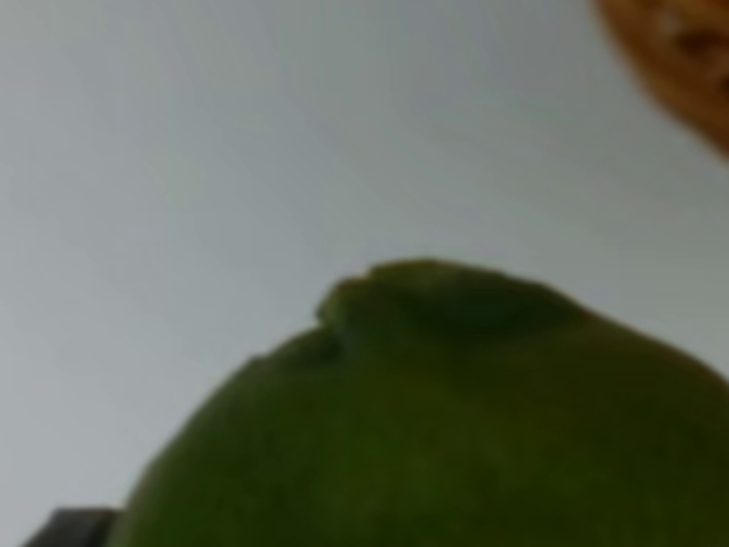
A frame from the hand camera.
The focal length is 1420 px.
Query: I'm checking: the surface at [140, 67] further than 40 cm from the camera? Reply YES or NO.
Result: NO
Query: how far away is the surface at [147, 233] from the camera in this shot
Answer in centimetres.
Result: Around 23.0 cm.
Query: how far away is the surface at [140, 67] from the surface at [79, 107]
Answer in centimetres.
Result: I get 1.2 cm.
